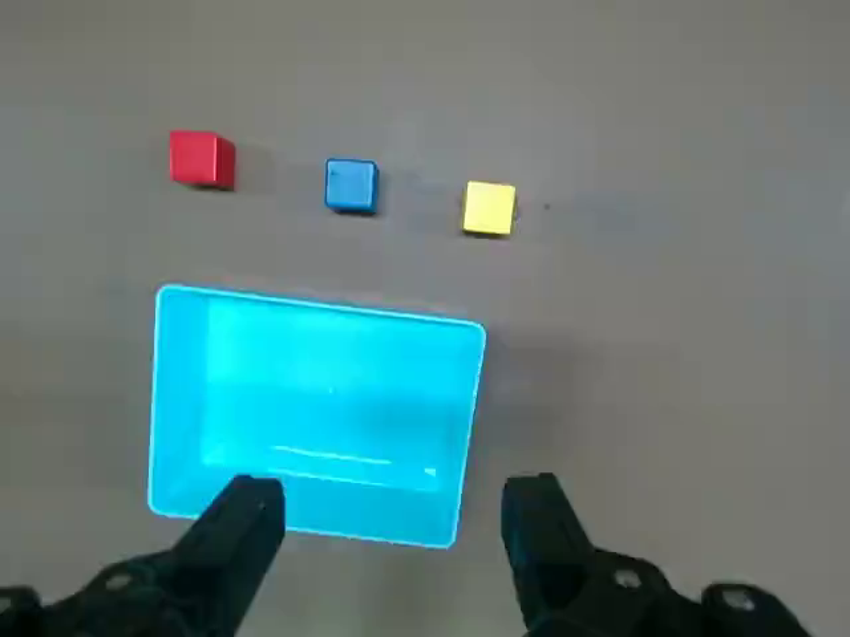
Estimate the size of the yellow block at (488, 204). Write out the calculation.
Physical size ≈ 5.0 cm
Edge pixels: (486, 232), (491, 183)
Apparent size = √((491 - 486)² + (232 - 183)²) = 49 px
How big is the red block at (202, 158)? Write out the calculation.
Physical size ≈ 5.4 cm
Edge pixels: (202, 132), (202, 186)
Apparent size = 186 - 132 = 54 px
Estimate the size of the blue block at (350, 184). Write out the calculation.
Physical size ≈ 5.0 cm
Edge pixels: (349, 210), (352, 160)
Apparent size = √((352 - 349)² + (210 - 160)²) = 50 px
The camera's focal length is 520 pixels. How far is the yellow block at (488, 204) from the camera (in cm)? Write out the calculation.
Distance = focal length · physical size / apparent size = 520 · 5.0 / 49 = 53.1 cm
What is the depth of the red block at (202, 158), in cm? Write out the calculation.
Distance = focal length · physical size / apparent size = 520 · 5.4 / 54 = 52.0 cm
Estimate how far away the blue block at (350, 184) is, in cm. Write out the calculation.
Distance = focal length · physical size / apparent size = 520 · 5.0 / 50 = 52.0 cm
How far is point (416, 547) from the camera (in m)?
0.644
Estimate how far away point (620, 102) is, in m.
0.556
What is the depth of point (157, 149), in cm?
56.2
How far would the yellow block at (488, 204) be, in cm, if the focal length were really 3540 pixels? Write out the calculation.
Distance = focal length · physical size / apparent size = 3540 · 5.0 / 49 = 361.2 cm
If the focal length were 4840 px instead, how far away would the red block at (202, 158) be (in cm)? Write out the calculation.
Distance = focal length · physical size / apparent size = 4840 · 5.4 / 54 = 484.0 cm
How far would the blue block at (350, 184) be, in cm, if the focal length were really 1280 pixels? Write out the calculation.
Distance = focal length · physical size / apparent size = 1280 · 5.0 / 50 = 128.0 cm
